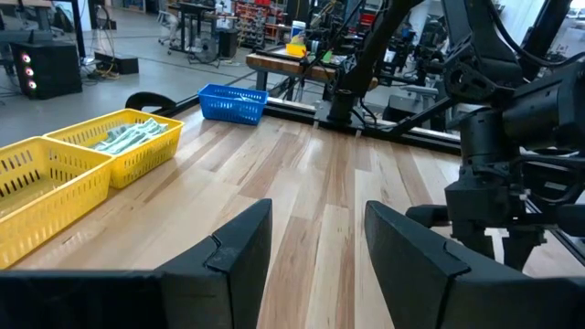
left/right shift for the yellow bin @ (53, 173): 0.31 m to the left
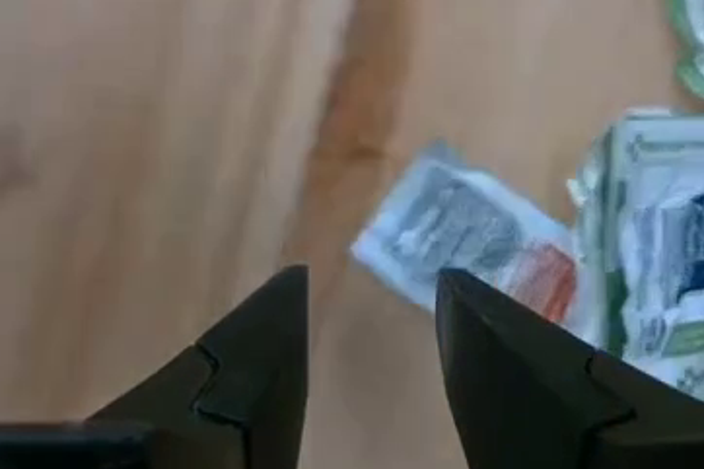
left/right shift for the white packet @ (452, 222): 0.02 m to the right
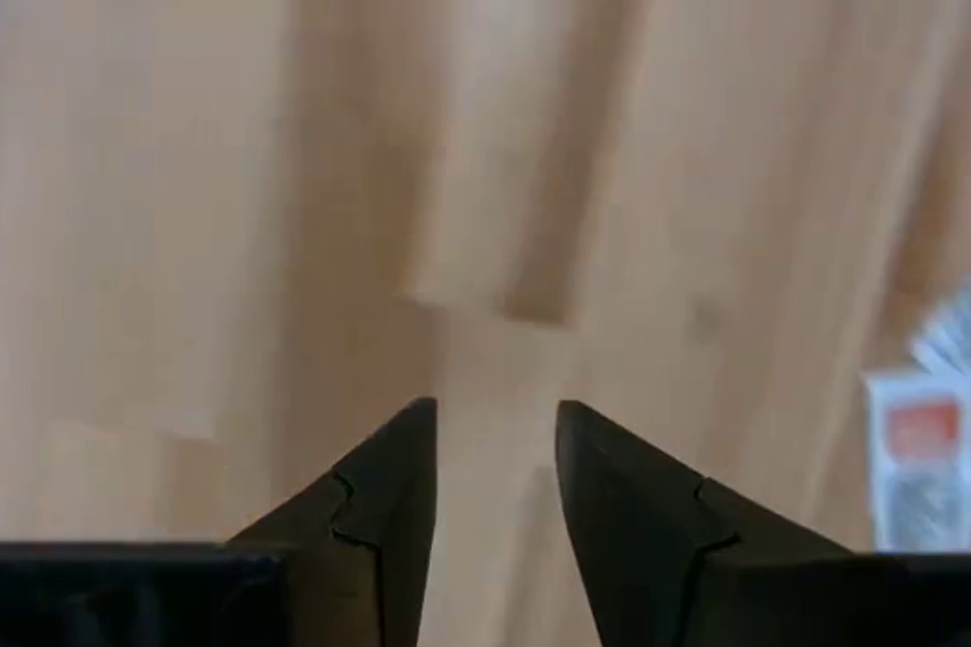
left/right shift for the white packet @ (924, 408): 0.13 m to the right
